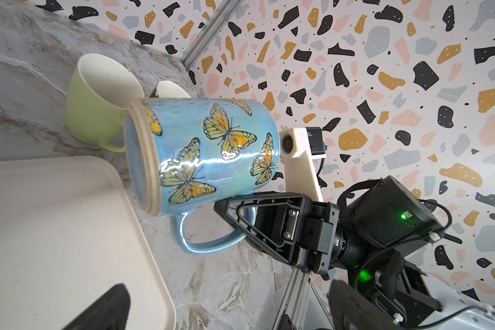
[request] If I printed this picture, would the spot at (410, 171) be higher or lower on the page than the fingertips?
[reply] higher
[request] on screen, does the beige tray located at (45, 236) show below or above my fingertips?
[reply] above
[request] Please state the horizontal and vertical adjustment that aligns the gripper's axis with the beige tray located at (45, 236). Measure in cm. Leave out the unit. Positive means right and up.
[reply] (-21.1, -7.1)
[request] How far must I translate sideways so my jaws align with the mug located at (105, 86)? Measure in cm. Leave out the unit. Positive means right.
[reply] -18.3
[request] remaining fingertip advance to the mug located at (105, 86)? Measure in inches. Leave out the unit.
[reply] 10.2
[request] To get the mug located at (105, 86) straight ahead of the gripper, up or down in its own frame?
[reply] up
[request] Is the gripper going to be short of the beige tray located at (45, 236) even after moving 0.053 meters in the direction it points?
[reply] yes
